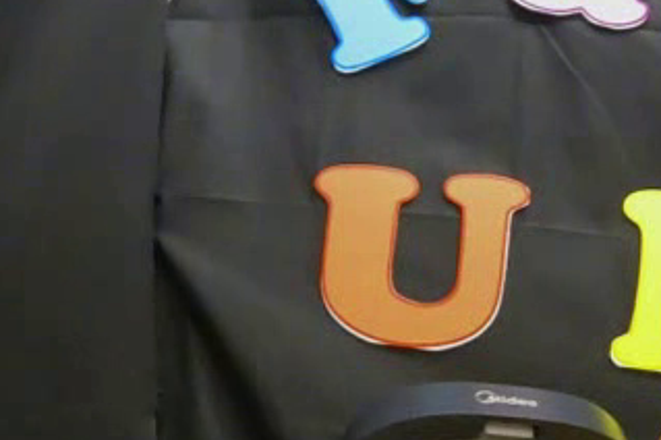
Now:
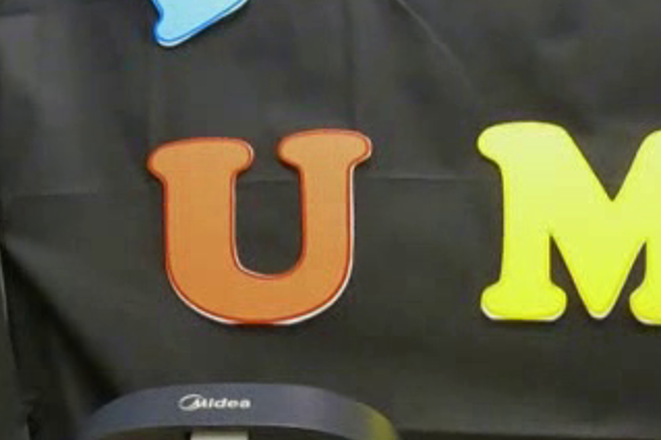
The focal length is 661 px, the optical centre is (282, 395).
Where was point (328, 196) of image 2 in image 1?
[486, 235]
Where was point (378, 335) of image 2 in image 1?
[514, 369]
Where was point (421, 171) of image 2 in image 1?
[570, 224]
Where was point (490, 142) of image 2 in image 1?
[634, 205]
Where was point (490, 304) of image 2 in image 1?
[617, 352]
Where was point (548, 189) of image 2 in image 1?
out of view
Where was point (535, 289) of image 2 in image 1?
[658, 343]
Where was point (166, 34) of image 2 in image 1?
[344, 60]
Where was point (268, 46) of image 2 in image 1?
[440, 87]
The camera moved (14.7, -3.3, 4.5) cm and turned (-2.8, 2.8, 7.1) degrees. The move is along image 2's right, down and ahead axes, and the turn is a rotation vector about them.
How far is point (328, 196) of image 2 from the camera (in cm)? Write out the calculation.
Match in image 1: (486, 235)
Lens distortion: too large to triangulate
Estimated depth ≈ 83.0 cm
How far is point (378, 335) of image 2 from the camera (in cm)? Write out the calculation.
Match in image 1: (514, 369)
Lens distortion: too large to triangulate
Estimated depth ≈ 85.3 cm
